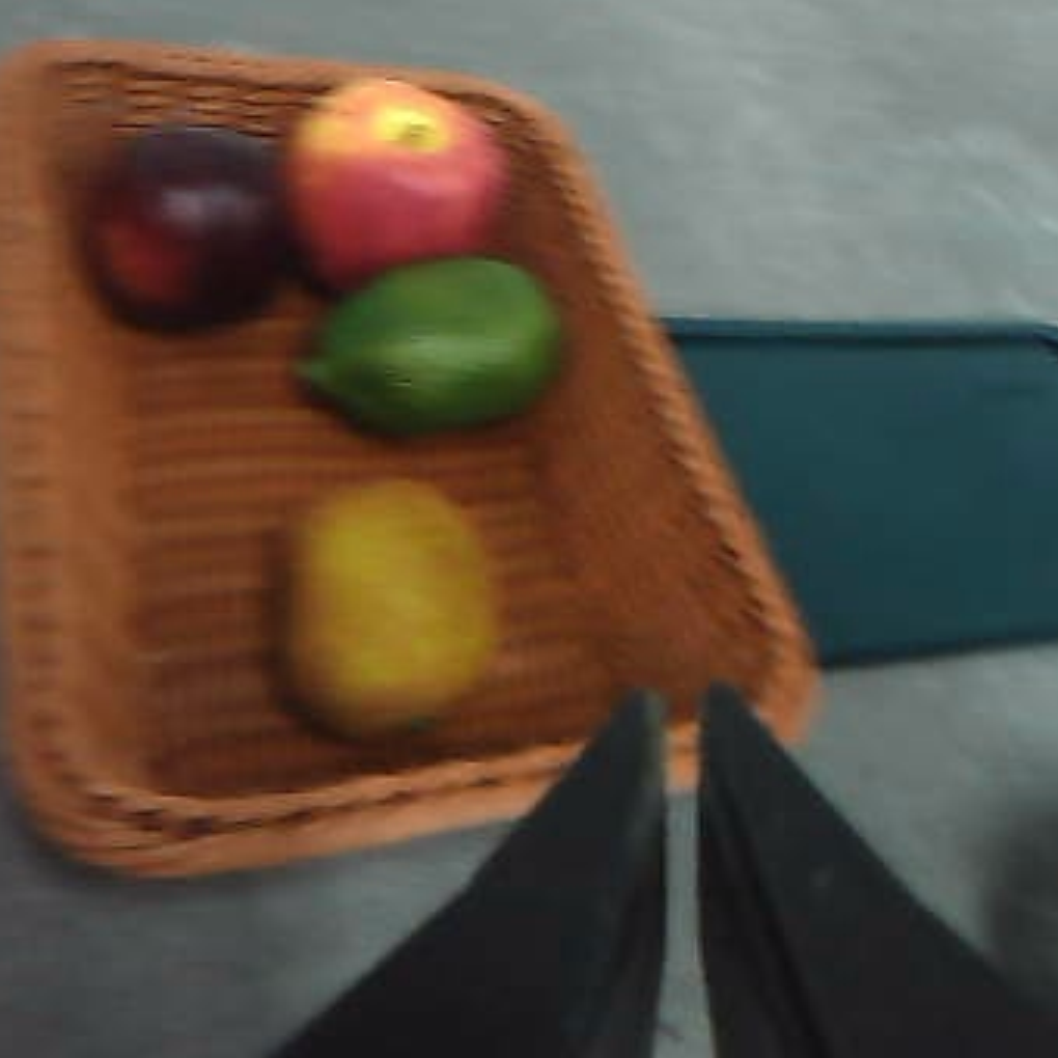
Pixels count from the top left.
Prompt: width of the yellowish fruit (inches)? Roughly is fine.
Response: 2 inches

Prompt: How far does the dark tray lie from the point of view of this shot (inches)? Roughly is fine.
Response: 22 inches

